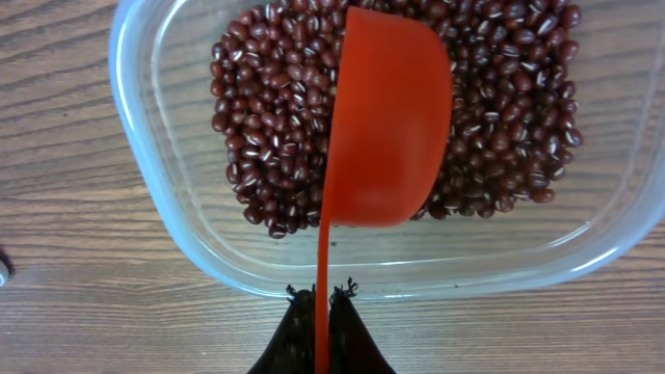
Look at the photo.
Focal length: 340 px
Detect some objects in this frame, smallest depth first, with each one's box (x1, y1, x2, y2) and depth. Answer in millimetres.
- dark red bean: [561, 4, 581, 28], 110 mm
- dark red bean: [547, 27, 568, 48], 114 mm
- dark red bean: [558, 41, 579, 63], 115 mm
- dark red bean: [512, 28, 536, 45], 118 mm
- dark red bean: [563, 128, 584, 148], 119 mm
- dark red bean: [555, 149, 574, 165], 124 mm
- dark red bean: [512, 71, 532, 92], 124 mm
- dark red bean: [499, 58, 520, 76], 125 mm
- dark red bean: [526, 173, 550, 189], 127 mm
- dark red bean: [532, 189, 555, 204], 127 mm
- dark red bean: [495, 192, 514, 213], 130 mm
- dark red bean: [210, 79, 225, 97], 130 mm
- dark red bean: [225, 135, 245, 151], 137 mm
- dark red bean: [225, 162, 241, 184], 139 mm
- dark red bean: [243, 207, 263, 224], 140 mm
- clear plastic container: [109, 0, 665, 298], 174 mm

